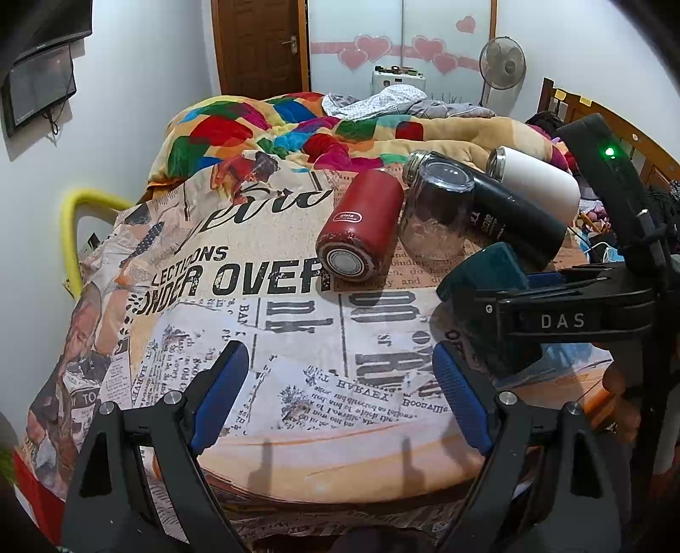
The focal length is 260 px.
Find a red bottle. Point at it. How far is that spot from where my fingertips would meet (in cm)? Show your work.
Where the fingertips would meet: pixel (340, 342), depth ≈ 13.1 cm
Red bottle: pixel (352, 243), depth ≈ 19.5 cm
Forward = object depth - fingertip depth = 19.5 - 13.1 = 6.4 cm
Right of the fingertips ≈ 0.9 cm
Down from the fingertips ≈ -5.8 cm
Distance = √(forward² + right² + down²) = √(6.4² + 0.9² + (-5.8)²) = 8.7 cm
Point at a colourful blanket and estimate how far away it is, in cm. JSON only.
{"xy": [213, 131], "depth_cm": 55.2}
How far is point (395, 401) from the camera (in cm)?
16.9
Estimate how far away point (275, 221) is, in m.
0.301
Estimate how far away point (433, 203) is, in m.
0.213
